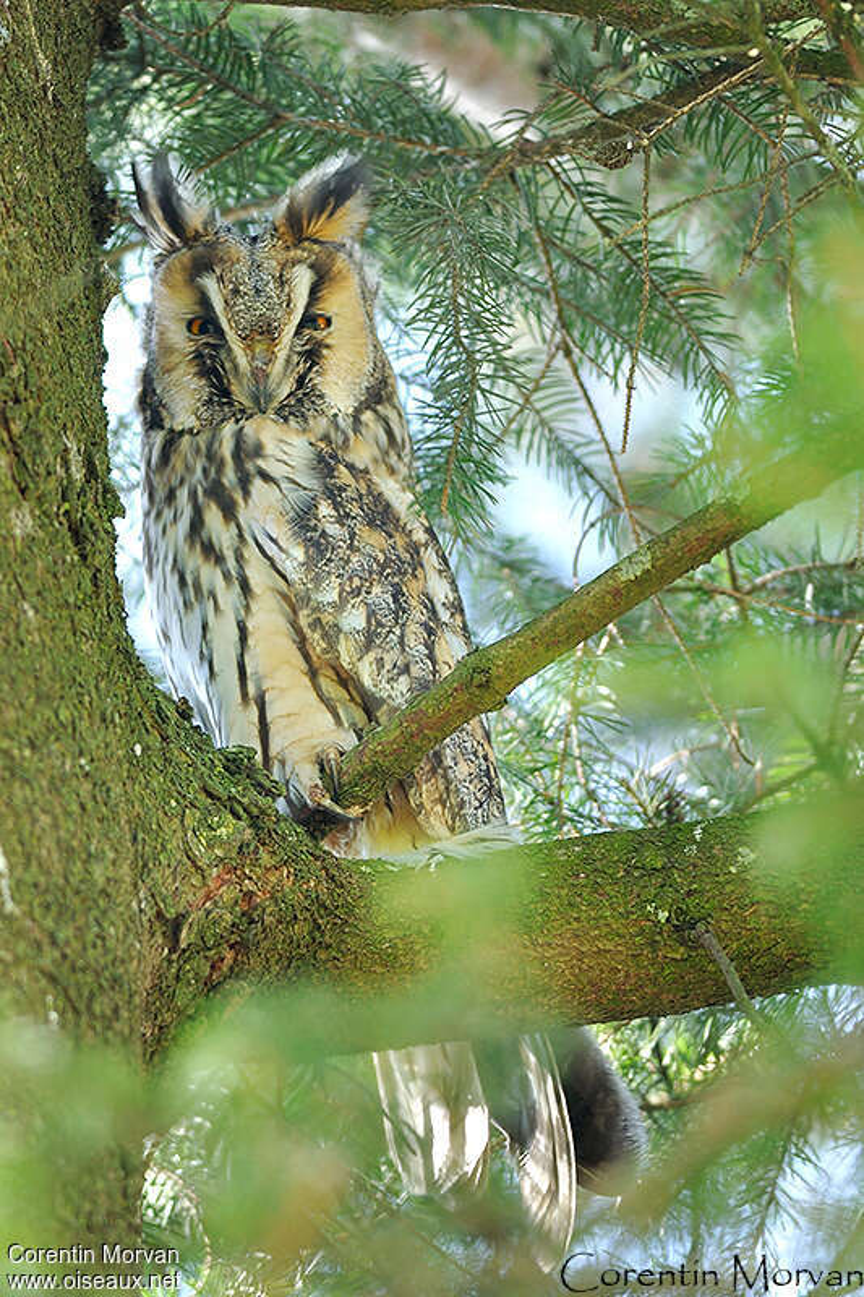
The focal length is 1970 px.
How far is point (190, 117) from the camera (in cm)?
70.9
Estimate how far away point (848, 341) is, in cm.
38.6
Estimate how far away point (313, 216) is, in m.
0.729
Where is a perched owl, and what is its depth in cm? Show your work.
Location: (329, 610)
Edges: (159, 156), (556, 1242)
Size in pixels = sqrt((556 - 159)^2 + (1242 - 156)^2) = 1156 px
True size ≈ 40.1 cm
Distance = focal length * true size / size in pixels = 1970 * 40.1 / 1156 = 68.3 cm
